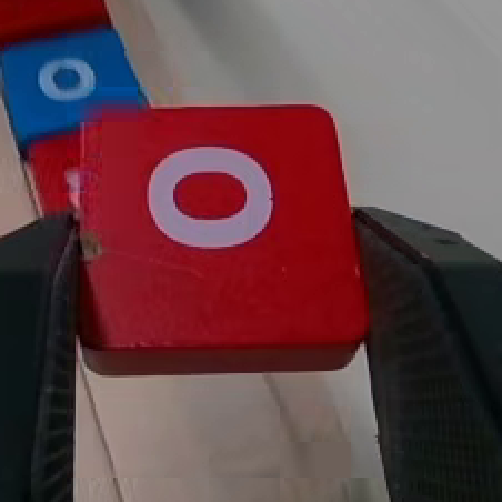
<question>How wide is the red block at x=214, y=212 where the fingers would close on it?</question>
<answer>0.029 m</answer>
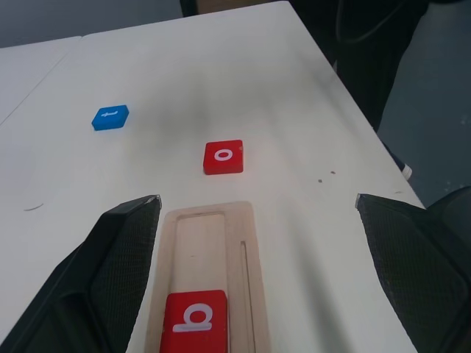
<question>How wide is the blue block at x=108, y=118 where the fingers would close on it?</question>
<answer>0.036 m</answer>
